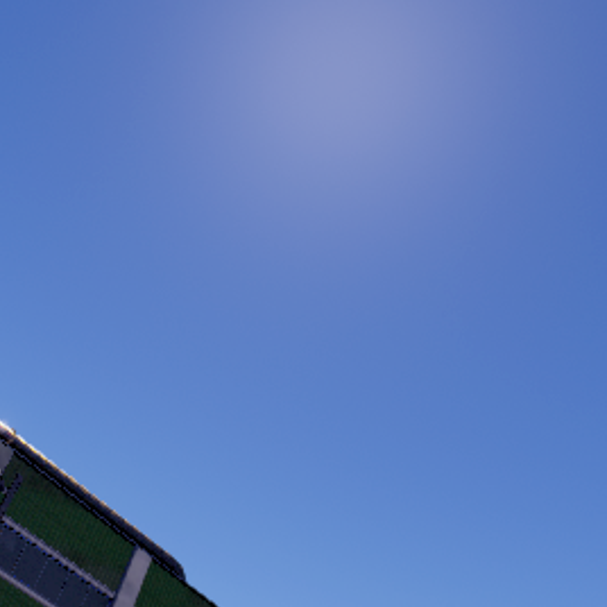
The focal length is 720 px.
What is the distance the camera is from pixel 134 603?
1124 inches

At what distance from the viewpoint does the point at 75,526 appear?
90.1ft

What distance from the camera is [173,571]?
1199 inches

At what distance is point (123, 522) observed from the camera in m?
30.3

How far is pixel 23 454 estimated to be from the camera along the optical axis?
90.0 feet

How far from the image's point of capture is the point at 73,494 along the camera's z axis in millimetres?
27570

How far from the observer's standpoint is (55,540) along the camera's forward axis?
1043 inches

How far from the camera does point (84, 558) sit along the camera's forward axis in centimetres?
2730
